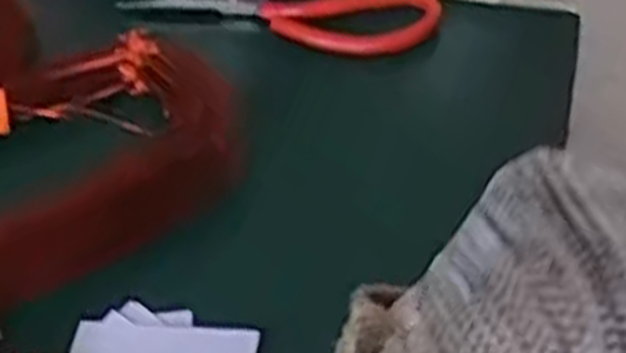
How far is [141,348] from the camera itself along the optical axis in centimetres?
41.8

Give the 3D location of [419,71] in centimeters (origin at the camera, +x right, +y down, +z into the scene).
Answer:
(5.1, -5.1, 52.5)

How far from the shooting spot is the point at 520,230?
187 millimetres

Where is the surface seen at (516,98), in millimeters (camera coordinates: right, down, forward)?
(95, -36, 507)

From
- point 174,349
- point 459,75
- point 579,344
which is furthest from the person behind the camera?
point 459,75

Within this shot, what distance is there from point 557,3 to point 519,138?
8.7 cm

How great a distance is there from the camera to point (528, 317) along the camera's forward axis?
177 mm

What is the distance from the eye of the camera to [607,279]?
180 millimetres

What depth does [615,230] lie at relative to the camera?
0.192 metres

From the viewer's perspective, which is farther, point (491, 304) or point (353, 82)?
point (353, 82)

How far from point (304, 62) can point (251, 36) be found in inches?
1.19

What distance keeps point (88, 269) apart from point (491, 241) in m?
0.285

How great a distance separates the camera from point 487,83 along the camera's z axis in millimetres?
510

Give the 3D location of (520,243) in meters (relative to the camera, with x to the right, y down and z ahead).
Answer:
(0.035, 0.011, 0.184)

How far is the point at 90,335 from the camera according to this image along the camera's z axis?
0.425 meters

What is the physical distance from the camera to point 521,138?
1.664ft

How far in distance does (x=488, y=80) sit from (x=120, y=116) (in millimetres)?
169

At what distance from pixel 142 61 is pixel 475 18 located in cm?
16.0

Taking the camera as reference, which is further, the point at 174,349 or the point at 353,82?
the point at 353,82

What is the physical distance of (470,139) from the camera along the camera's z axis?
0.513 metres

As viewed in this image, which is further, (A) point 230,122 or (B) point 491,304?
(A) point 230,122

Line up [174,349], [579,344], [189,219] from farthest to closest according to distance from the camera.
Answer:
[189,219] > [174,349] > [579,344]

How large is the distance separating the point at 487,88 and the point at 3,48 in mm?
227
